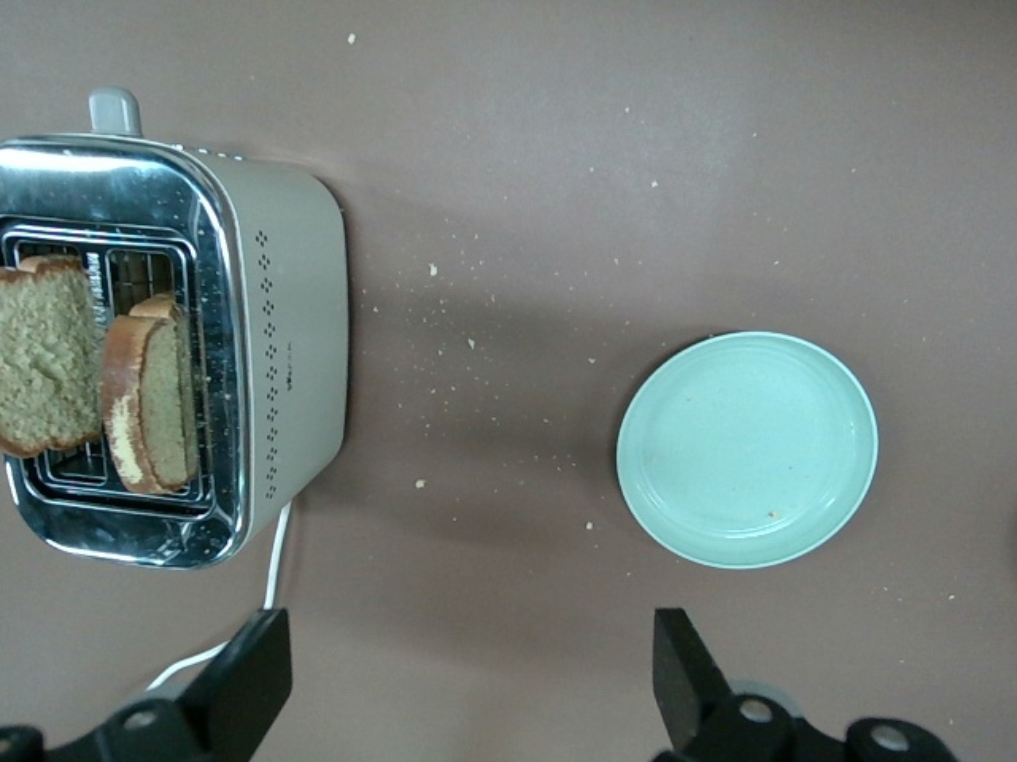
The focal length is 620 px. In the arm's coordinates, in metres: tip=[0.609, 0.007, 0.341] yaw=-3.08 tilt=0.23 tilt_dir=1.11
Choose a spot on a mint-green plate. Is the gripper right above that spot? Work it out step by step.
Mint-green plate: pixel (750, 440)
Spot straight below the gripper: (550, 341)
Offset right in the picture ≈ 0.162 m
Offset up in the picture ≈ -0.081 m
Picture right, in the arm's axes = (cos(yaw), sin(yaw)) = (cos(-3.08), sin(-3.08)) = (-0.998, -0.062)
Picture up, in the arm's axes = (-sin(yaw), cos(yaw)) = (0.062, -0.998)
Move = offset right × picture right + offset up × picture up = 0.162 × (-0.998, -0.062) + (-0.081) × (0.062, -0.998) = (-0.167, 0.071) m
Goal = tip + move = (0.609, 0.007) + (-0.167, 0.071) = (0.442, 0.078) m
Distance to move = √((-0.167)² + 0.071²) = 0.181 m
Lined up (within 0.02 m)? 0.181 ≥ 0.02, so no
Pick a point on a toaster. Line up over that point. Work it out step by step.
Toaster: pixel (234, 234)
Spot straight below the gripper: (550, 341)
Offset right in the picture ≈ -0.155 m
Offset up in the picture ≈ 0.096 m
Picture right, in the arm's axes = (cos(yaw), sin(yaw)) = (cos(-3.08), sin(-3.08)) = (-0.998, -0.062)
Picture up, in the arm's axes = (-sin(yaw), cos(yaw)) = (0.062, -0.998)
Move = offset right × picture right + offset up × picture up = -0.155 × (-0.998, -0.062) + 0.096 × (0.062, -0.998) = (0.161, -0.086) m
Goal = tip + move = (0.609, 0.007) + (0.161, -0.086) = (0.770, -0.079) m
Distance to move = √(0.161² + (-0.086)²) = 0.183 m
Lined up before the move (within 0.02 m)? 0.183 ≥ 0.02, so no
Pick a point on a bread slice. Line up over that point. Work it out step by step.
Bread slice: pixel (51, 340)
Spot straight below the gripper: (550, 341)
Offset right in the picture ≈ -0.261 m
Offset up in the picture ≈ 0.042 m
Picture right, in the arm's axes = (cos(yaw), sin(yaw)) = (cos(-3.08), sin(-3.08)) = (-0.998, -0.062)
Picture up, in the arm's axes = (-sin(yaw), cos(yaw)) = (0.062, -0.998)
Move = offset right × picture right + offset up × picture up = -0.261 × (-0.998, -0.062) + 0.042 × (0.062, -0.998) = (0.263, -0.026) m
Goal = tip + move = (0.609, 0.007) + (0.263, -0.026) = (0.872, -0.019) m
Distance to move = √(0.263² + (-0.026)²) = 0.264 m
Lined up before the move (within 0.02 m)? 0.264 ≥ 0.02, so no
